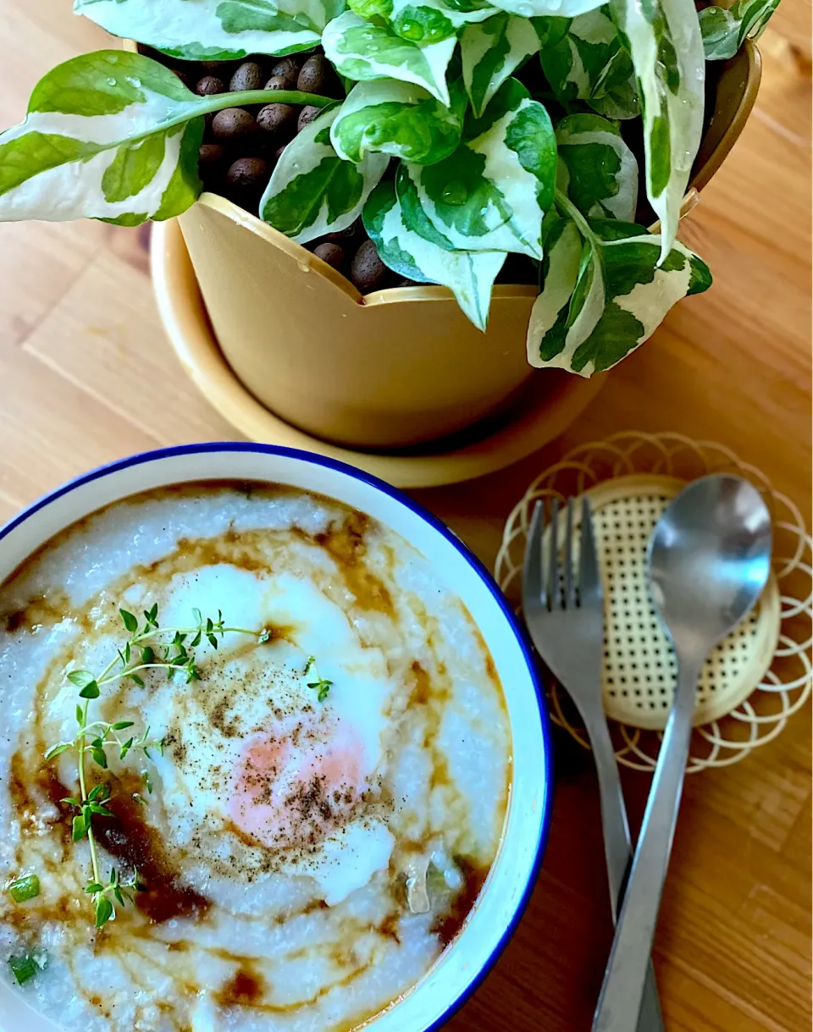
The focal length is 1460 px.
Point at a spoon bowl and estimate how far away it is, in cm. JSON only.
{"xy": [709, 560], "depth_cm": 46.2}
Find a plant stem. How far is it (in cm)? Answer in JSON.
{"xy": [85, 796], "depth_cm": 39.1}
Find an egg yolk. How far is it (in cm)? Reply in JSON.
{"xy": [297, 783], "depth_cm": 40.6}
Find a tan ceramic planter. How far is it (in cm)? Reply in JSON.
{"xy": [382, 333], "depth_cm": 34.9}
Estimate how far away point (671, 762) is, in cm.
43.9
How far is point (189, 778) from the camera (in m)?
0.40
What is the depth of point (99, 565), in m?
0.41
